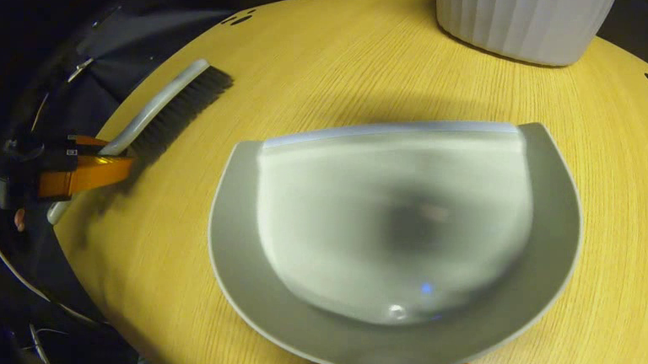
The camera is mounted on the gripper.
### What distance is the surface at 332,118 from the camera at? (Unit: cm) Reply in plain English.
The surface at 332,118 has a depth from the camera of 21.5 cm.

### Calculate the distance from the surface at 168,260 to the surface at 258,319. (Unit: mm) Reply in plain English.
The 3D distance between the surface at 168,260 and the surface at 258,319 comes to 128 mm.

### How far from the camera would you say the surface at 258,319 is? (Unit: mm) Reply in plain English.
From the viewpoint of this photo, the surface at 258,319 is 119 mm away.

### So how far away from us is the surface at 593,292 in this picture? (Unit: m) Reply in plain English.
Relative to the camera, the surface at 593,292 sits at a depth of 0.089 m.

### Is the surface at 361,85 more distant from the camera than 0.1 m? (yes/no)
yes

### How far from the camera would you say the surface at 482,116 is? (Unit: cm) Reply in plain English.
Measured from the camera, the surface at 482,116 is 17.8 cm away.

